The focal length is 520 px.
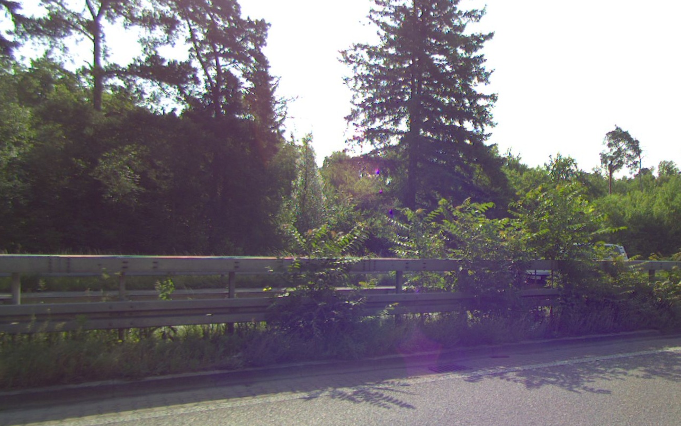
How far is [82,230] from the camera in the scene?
29.9m

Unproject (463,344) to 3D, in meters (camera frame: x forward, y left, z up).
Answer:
(7.42, -1.80, -1.86)

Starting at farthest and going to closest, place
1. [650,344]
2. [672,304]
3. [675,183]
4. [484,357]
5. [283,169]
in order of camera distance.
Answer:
[675,183], [283,169], [672,304], [650,344], [484,357]

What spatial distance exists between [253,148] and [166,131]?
301 inches

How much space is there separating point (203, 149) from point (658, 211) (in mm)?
43046

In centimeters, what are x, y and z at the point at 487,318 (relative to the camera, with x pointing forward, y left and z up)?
(794, -232, -159)

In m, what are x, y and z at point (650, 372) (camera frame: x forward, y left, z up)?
(5.93, -3.81, -1.88)

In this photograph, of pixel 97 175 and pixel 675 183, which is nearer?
pixel 97 175

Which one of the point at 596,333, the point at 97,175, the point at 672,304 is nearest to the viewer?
the point at 596,333

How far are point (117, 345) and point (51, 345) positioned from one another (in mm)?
1002

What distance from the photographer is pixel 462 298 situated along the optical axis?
27.1 feet

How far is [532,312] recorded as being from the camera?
888 cm

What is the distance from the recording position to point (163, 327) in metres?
7.12

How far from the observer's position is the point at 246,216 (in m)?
32.3

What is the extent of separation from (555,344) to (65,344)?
674 cm

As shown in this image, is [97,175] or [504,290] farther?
[97,175]

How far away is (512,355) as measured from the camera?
23.4ft

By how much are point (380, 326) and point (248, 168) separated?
27.2 meters

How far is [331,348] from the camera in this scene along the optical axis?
668 centimetres

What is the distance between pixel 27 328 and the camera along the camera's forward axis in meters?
6.15

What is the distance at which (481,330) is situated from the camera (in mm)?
7715

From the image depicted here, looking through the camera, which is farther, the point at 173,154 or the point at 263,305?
the point at 173,154

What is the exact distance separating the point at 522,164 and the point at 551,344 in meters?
54.6
